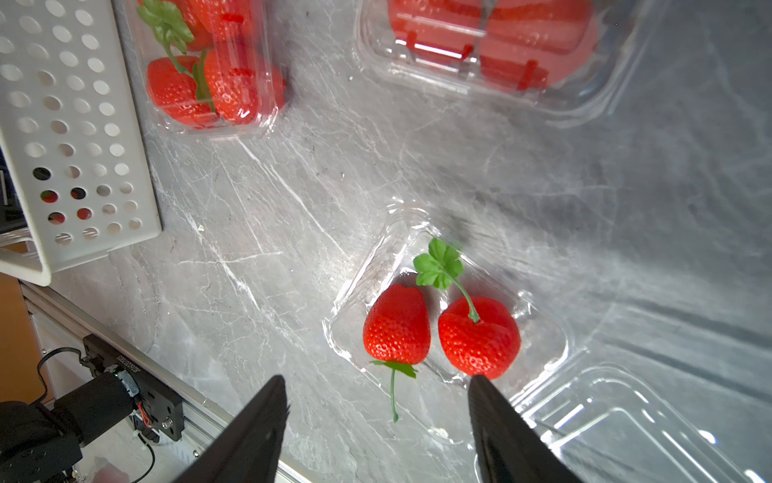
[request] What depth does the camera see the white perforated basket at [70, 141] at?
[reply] 19.7cm from the camera.
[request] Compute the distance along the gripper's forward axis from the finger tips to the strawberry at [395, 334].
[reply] Roughly 4.7cm ahead of the tips.
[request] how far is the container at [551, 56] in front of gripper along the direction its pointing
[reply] It's 4.6cm.
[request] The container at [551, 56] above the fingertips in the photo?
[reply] Yes.
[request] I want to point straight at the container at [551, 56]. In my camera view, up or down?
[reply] That's a move up.
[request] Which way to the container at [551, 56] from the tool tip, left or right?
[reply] Right.
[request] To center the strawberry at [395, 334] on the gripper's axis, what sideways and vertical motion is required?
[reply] Move 0.8cm right and 2.3cm down.
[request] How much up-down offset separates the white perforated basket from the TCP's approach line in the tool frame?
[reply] You need 5.7cm up.
